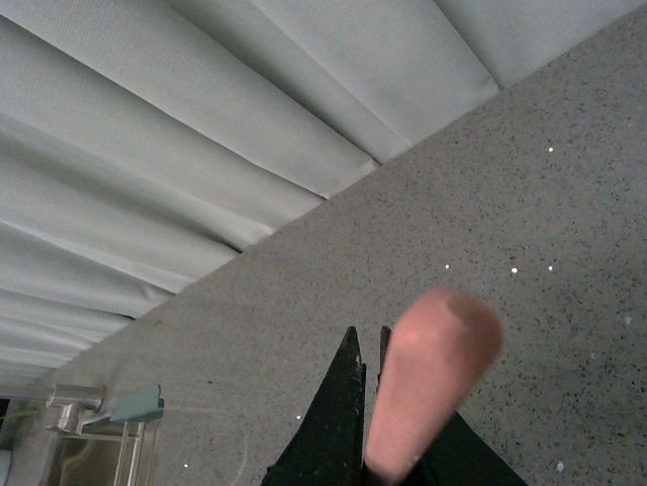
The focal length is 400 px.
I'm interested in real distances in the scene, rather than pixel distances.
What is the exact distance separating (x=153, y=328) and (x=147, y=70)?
1.798ft

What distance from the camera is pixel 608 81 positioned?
0.973 feet

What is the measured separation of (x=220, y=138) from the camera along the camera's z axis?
0.376m

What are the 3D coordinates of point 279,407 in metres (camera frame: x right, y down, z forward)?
(-0.048, 0.171, 0.430)

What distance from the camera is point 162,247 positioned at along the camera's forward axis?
581 millimetres

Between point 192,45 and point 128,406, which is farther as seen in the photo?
point 128,406

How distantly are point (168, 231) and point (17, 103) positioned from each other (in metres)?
0.251

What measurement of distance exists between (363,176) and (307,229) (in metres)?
0.097

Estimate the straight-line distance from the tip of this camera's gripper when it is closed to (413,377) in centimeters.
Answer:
4.4

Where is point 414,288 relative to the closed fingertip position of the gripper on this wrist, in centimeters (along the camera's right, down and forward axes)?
(7.3, 1.3, 25.7)

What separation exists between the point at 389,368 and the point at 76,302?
0.795 m

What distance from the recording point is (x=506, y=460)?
259 mm

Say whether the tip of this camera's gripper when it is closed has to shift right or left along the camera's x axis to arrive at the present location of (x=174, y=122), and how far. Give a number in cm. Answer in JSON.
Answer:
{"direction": "left", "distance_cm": 15.0}

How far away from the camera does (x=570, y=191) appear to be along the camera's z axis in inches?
11.37

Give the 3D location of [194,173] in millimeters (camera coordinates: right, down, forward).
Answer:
(-141, -81, 438)

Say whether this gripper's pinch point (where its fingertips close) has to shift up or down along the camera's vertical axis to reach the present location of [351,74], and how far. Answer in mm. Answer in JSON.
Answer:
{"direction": "up", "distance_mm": 166}

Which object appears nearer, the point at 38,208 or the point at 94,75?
the point at 94,75

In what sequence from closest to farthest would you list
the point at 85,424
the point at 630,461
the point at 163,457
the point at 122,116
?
the point at 630,461
the point at 122,116
the point at 163,457
the point at 85,424

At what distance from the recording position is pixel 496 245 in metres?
0.316

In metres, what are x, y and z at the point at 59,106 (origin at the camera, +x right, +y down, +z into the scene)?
(-0.233, -0.124, 0.350)

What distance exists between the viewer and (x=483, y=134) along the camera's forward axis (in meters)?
0.361

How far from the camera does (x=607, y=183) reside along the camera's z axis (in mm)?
273

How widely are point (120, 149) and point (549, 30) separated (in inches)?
15.89

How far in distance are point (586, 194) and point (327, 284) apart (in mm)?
256

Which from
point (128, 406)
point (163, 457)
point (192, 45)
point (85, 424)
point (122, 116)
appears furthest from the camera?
point (85, 424)

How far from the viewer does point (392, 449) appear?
6.5 cm

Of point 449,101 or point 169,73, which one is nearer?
point 169,73
